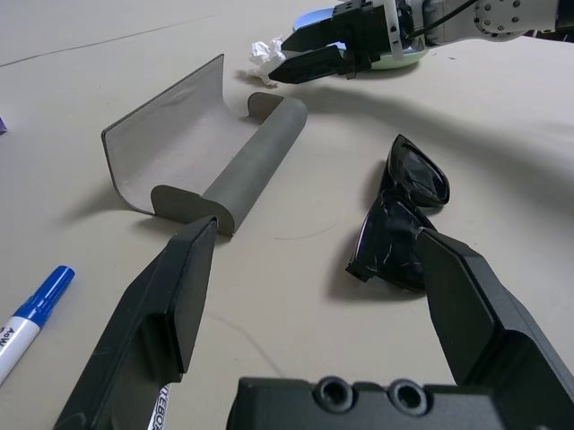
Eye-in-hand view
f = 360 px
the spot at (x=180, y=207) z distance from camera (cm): 22.2
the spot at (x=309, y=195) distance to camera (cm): 25.7
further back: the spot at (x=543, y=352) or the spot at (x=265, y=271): spot at (x=265, y=271)
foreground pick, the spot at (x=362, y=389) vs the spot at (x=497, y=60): spot at (x=362, y=389)
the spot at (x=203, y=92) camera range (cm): 29.7
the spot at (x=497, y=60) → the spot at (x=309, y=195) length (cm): 42.4
